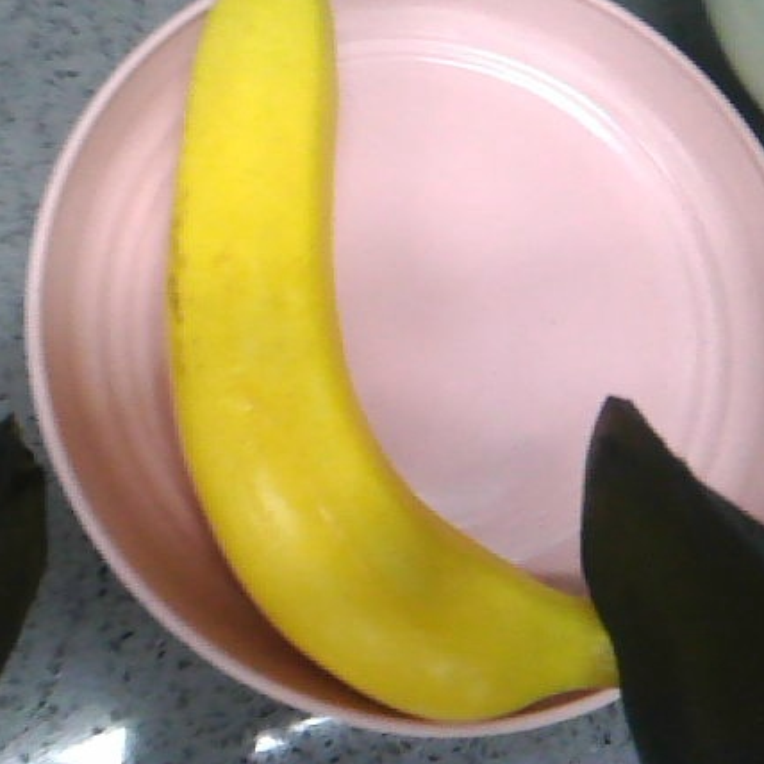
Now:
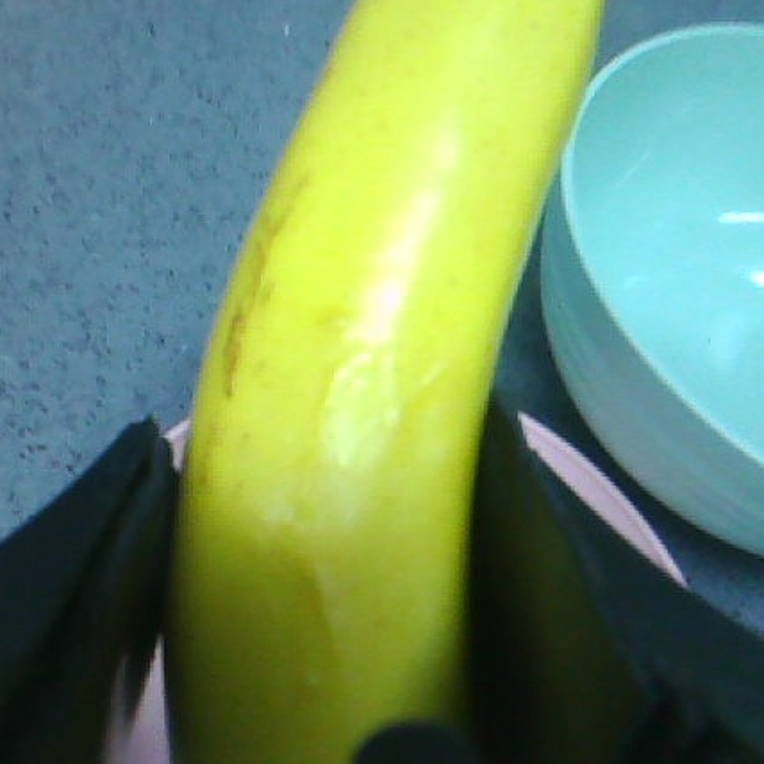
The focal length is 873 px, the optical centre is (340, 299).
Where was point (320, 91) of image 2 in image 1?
moved
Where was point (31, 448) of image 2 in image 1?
[56, 71]
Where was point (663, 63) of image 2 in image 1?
out of view
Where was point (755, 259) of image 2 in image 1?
out of view
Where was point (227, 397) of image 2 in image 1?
moved
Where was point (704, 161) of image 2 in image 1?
out of view
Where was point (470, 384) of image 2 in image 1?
moved
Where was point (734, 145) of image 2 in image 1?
out of view
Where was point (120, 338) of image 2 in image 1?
out of view
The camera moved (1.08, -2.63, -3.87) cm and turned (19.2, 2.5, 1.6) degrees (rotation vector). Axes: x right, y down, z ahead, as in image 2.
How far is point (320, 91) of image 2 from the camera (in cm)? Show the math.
In image 1: it moved, so can't triangulate
Estimated depth ≈ 12.1 cm
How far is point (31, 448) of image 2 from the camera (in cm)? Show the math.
In image 1: (56, 71)
Lens distortion: small
With the camera's turn undone = (56, 71) rotated by (-19.2, -2.5, -1.6) degrees = (20, 376)
Shift in y = 376 - 448 = -72 px
Pixels from centre = 376 - 299 = 77 px
Depth = (focal length × move down - pixels from centre × move ahead) / shift = (873 × (-2.63) - 77 × (-3.87)) / (-72) = (-2295.99 - (-297.99)) / (-72) = -1998 / (-72) = 27.8 cm
